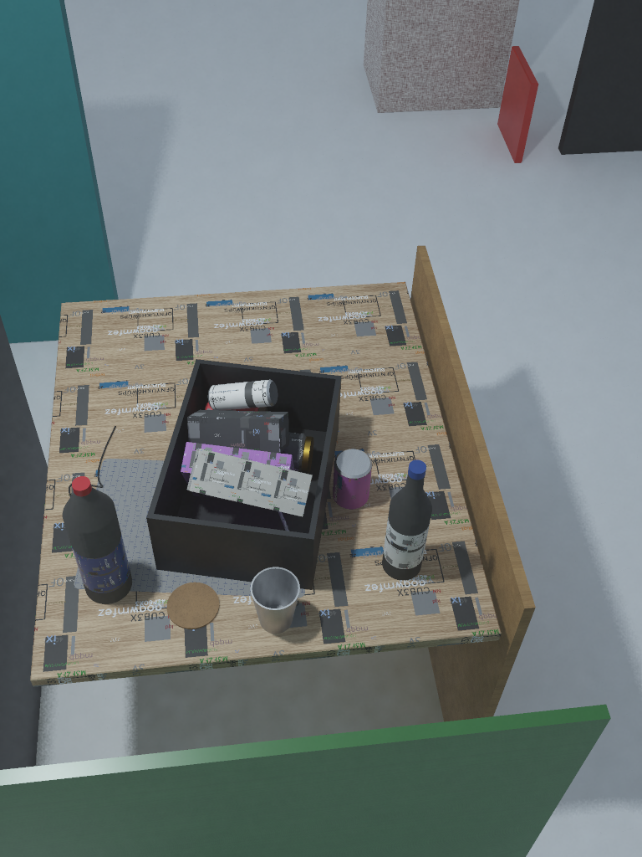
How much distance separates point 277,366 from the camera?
216.5cm

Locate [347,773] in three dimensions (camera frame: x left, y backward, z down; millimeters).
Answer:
(-36, -1304, 475)

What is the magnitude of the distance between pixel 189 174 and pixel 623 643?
2.531 metres

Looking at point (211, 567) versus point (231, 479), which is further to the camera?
point (211, 567)

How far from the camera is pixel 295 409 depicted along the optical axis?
1.994 m

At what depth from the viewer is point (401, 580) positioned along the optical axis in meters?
1.802

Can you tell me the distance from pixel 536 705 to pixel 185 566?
3.762 ft

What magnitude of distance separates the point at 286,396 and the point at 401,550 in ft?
1.427

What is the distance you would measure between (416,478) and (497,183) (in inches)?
104.59

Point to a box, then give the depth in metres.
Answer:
(240, 429), 1.831 metres

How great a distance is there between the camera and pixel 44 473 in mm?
2705

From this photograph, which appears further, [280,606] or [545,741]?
[280,606]

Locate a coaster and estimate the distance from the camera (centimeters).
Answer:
(192, 605), 175.1 centimeters

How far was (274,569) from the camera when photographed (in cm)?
168.8

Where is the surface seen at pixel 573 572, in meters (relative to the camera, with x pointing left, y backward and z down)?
(-0.724, -2.717, 0.412)

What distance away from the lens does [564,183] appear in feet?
12.984

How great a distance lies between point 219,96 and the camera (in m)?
4.334

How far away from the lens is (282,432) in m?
1.834

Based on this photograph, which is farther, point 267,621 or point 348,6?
point 348,6
